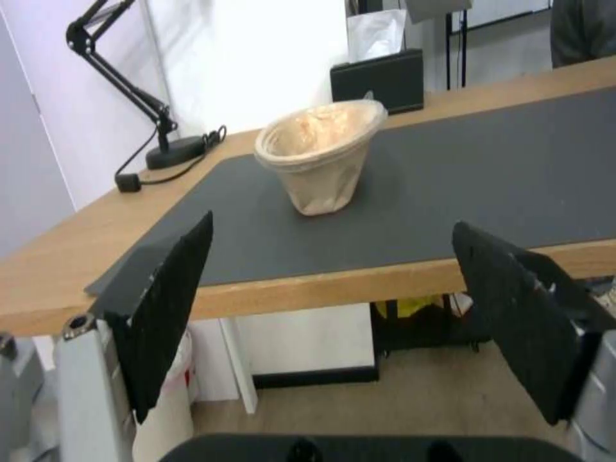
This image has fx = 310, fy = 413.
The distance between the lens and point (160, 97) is 880 millimeters.
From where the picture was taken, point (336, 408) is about 1137 millimeters away.
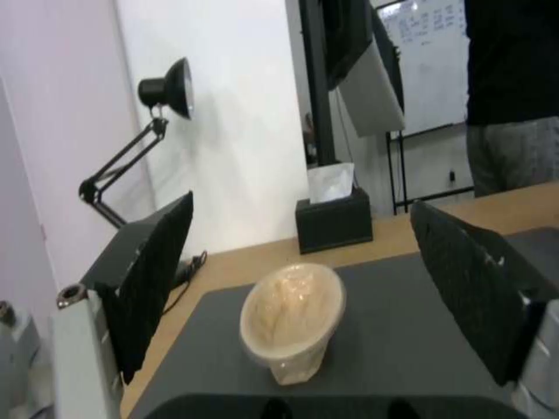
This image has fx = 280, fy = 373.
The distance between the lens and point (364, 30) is 840 millimeters.
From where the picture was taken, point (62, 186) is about 968 millimeters away.
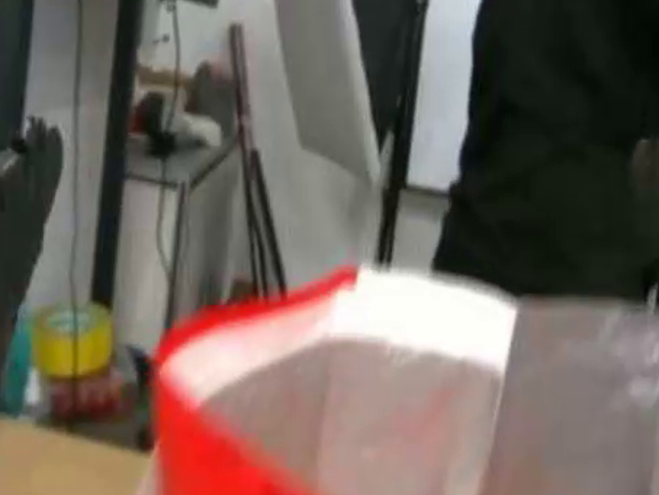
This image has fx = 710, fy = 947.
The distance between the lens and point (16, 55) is 862 millimeters.
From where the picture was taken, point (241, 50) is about 2696 millimeters away.
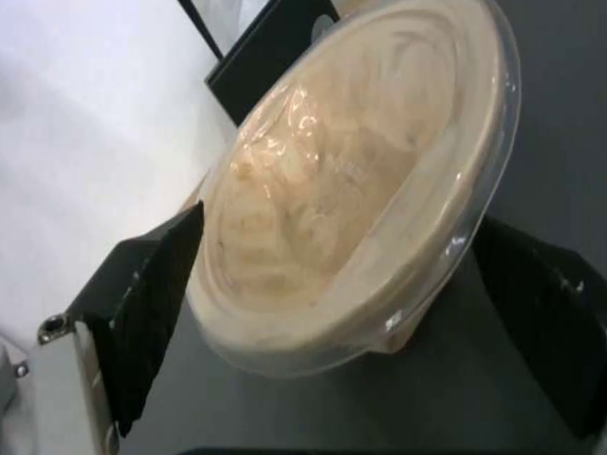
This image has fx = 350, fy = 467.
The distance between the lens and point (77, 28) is 550 millimeters.
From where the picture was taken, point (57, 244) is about 603 millimeters away.
